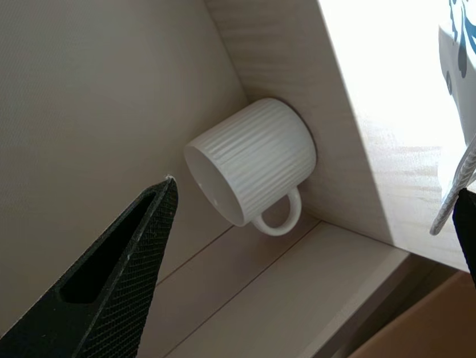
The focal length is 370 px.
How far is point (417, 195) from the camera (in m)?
0.29
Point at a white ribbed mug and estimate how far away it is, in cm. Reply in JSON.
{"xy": [251, 163], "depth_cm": 32.0}
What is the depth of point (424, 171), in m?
0.27
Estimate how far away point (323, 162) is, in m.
0.36
